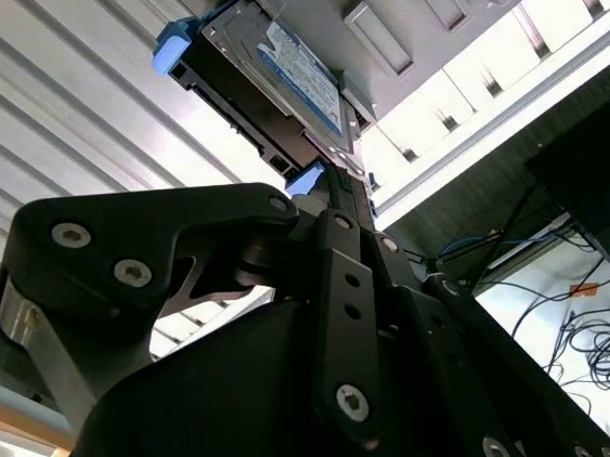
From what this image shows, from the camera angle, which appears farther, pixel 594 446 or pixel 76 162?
pixel 76 162

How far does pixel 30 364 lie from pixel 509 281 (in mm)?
1422

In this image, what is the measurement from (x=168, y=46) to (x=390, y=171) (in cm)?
24.1

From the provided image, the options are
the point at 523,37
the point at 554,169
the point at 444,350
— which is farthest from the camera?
the point at 554,169

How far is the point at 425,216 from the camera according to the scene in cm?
134.5

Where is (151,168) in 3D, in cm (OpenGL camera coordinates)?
(-12.9, 5.1, -36.0)

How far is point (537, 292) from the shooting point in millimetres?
1347

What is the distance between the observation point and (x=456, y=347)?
87 millimetres

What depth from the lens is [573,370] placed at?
1.550 m

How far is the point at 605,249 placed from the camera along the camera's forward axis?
96.2 centimetres

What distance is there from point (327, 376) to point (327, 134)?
145 mm

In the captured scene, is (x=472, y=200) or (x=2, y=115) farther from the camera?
(x=472, y=200)

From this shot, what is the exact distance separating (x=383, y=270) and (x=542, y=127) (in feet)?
4.176

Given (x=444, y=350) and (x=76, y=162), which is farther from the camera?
(x=76, y=162)

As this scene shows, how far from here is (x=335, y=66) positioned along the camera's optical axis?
302 mm

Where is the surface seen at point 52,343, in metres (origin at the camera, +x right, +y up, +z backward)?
(-0.042, -0.019, -0.071)

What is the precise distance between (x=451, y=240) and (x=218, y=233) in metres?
1.395

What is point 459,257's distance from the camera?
4.589ft

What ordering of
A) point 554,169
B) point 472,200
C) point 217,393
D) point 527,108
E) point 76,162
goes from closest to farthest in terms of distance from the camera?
point 217,393
point 527,108
point 76,162
point 554,169
point 472,200

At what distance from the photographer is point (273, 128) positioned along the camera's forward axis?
17.7cm

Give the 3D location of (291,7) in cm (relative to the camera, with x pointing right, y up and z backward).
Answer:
(-0.9, 14.8, -28.2)

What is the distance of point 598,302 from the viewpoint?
53.93 inches
